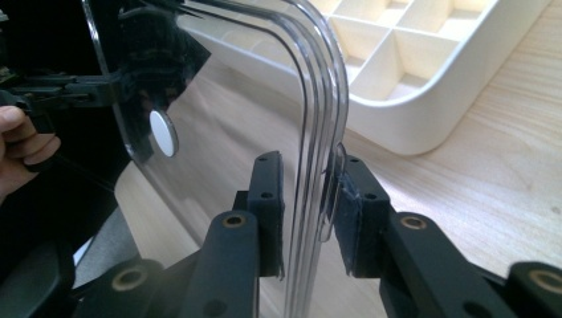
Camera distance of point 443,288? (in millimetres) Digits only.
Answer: 51
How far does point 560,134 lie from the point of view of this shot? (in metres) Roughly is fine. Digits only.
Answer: 0.16
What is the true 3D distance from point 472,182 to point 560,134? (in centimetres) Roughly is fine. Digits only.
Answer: 5
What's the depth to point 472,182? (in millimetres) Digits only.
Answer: 170
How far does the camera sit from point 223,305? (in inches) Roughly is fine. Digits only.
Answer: 2
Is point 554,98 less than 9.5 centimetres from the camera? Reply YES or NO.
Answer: NO
